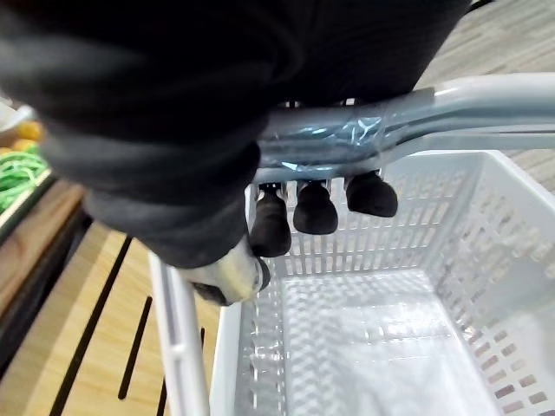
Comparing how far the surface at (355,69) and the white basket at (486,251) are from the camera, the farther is the white basket at (486,251).
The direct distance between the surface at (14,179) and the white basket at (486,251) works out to 0.625 meters.
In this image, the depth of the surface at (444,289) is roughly 0.326 meters.
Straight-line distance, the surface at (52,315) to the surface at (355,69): 0.434 meters.
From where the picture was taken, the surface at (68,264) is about 0.379 meters away.
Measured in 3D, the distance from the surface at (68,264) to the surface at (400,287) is 0.462 meters.
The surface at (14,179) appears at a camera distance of 0.396 meters.
